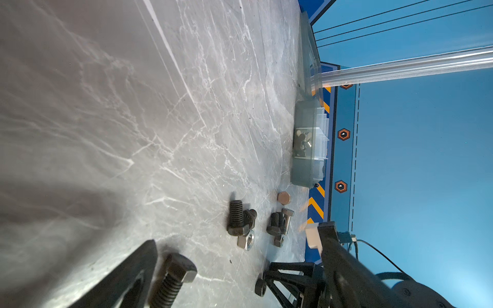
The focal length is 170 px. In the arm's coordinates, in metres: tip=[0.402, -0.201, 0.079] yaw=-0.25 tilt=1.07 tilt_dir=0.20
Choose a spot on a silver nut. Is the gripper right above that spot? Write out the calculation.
Silver nut: at (247, 243)
Going straight down, the gripper lands at: (163, 221)
Error right in the image ≈ 0.111 m
Error up in the image ≈ -0.070 m
Image right, in the arm's axes = (cos(yaw), sin(yaw)) = (cos(-0.25), sin(-0.25)) = (0.969, -0.247)
Image up, in the arm's axes = (-sin(yaw), cos(yaw)) = (0.247, 0.969)
Move = error right × image right + error up × image up = 0.111 × (0.969, -0.247) + (-0.070) × (0.247, 0.969) = (0.090, -0.095) m
New position = tip + move = (0.402, -0.201) + (0.090, -0.095) = (0.492, -0.296) m
Length of the move = √(0.090² + (-0.095)²) = 0.131 m
Lined up (within 0.02 m)? 0.131 ≥ 0.02, so no
